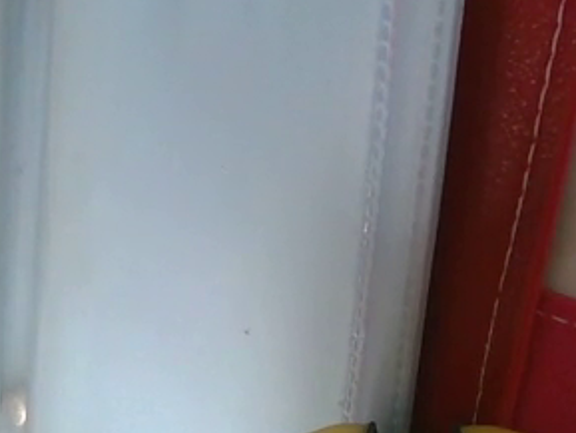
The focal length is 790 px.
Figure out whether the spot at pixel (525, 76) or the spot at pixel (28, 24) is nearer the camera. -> The spot at pixel (525, 76)
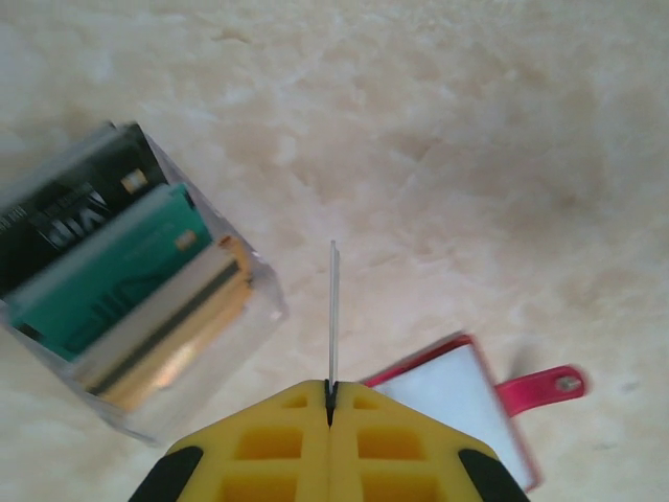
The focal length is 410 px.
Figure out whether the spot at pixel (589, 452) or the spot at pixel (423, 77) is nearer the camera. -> The spot at pixel (589, 452)
